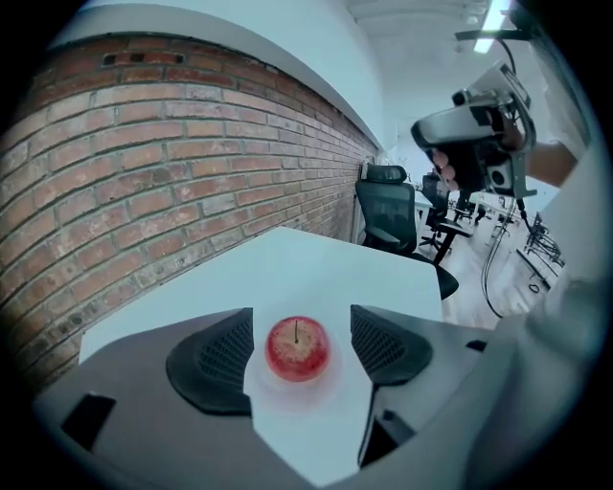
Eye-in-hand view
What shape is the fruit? The fruit is round.
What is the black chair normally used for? Sitting at a desk
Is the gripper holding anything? No, its jaws are open on either side of the apple without clearly gripping it.
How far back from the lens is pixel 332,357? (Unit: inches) 6.8 inches
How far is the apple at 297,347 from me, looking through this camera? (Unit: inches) 4.9 inches
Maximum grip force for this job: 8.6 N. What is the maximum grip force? The maximum grip force is 8.6 N.
